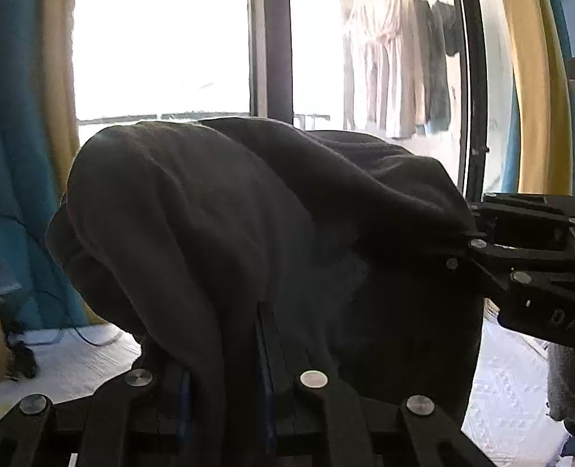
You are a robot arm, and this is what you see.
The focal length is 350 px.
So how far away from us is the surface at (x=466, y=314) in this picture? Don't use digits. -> Fifteen centimetres
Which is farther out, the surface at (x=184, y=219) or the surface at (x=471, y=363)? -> The surface at (x=471, y=363)
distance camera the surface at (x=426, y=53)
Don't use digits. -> One hundred forty-nine centimetres
